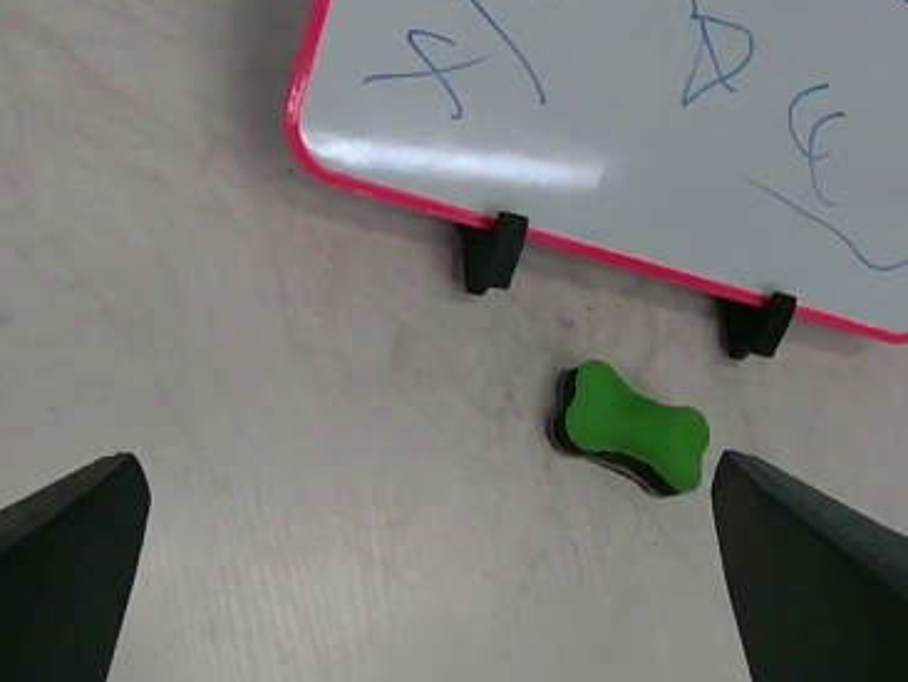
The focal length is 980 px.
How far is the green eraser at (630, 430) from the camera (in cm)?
41.5
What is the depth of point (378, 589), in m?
0.37
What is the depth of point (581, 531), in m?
0.41
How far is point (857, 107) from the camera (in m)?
0.43
